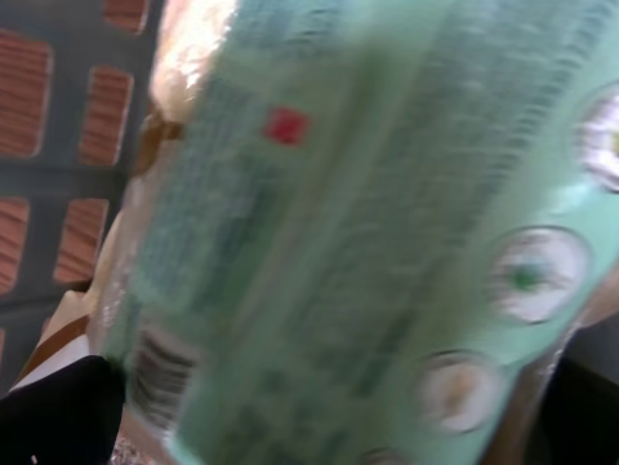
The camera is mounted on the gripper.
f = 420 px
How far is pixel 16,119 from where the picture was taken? 93 millimetres
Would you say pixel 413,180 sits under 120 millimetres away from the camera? yep
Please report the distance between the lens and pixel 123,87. 111 millimetres
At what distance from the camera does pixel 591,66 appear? 60 millimetres
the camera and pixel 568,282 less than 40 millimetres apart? nope
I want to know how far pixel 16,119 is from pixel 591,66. 111 millimetres
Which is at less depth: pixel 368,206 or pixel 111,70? pixel 368,206
